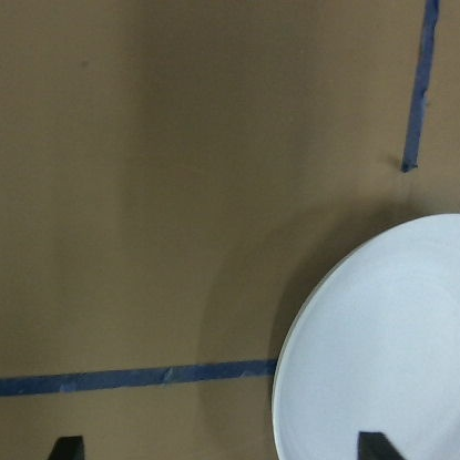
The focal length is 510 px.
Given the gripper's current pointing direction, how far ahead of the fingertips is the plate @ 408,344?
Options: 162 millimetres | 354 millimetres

162 millimetres

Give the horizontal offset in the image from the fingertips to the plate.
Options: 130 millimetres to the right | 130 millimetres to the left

130 millimetres to the right

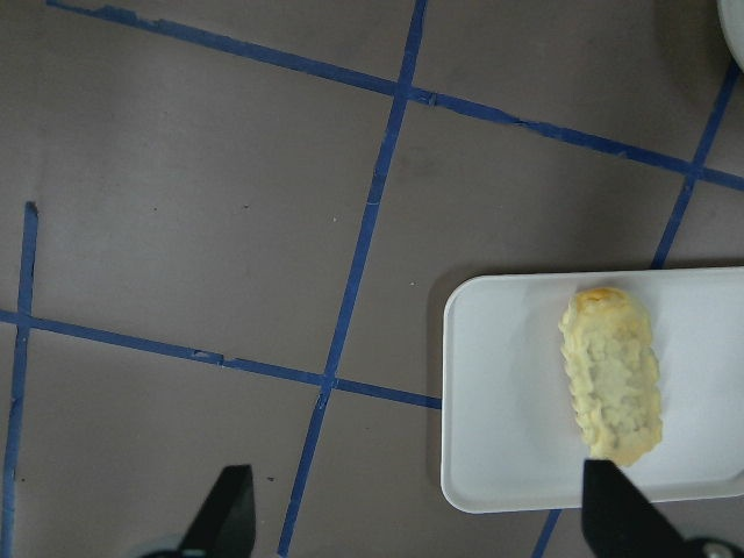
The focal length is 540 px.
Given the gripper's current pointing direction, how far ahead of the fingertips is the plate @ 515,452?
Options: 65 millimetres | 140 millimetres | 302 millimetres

302 millimetres

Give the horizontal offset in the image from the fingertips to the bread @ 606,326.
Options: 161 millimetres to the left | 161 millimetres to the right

161 millimetres to the right

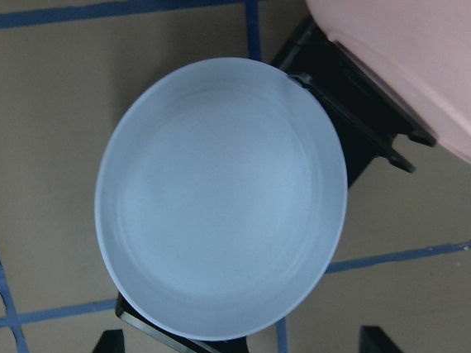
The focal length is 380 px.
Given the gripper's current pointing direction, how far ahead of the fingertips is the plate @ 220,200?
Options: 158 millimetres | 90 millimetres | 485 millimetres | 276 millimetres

158 millimetres

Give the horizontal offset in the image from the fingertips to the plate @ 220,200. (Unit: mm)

4 millimetres to the left

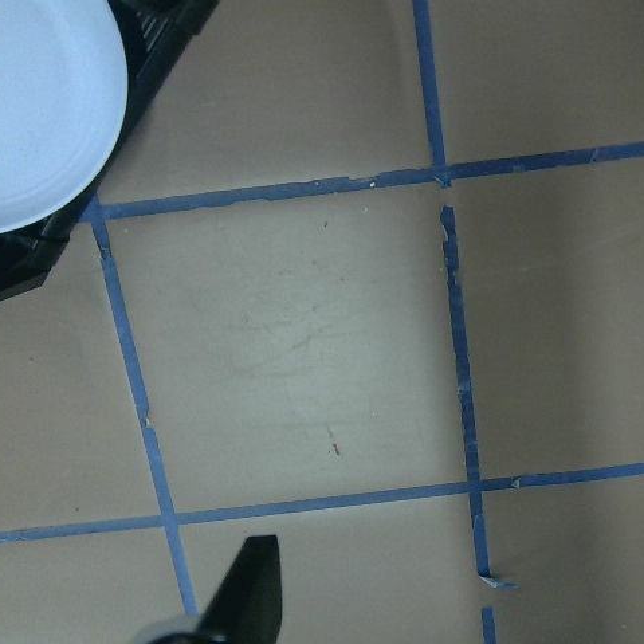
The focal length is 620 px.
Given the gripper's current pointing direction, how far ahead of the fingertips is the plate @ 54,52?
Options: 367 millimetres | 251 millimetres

251 millimetres

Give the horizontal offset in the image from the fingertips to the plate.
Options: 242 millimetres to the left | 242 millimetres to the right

242 millimetres to the left

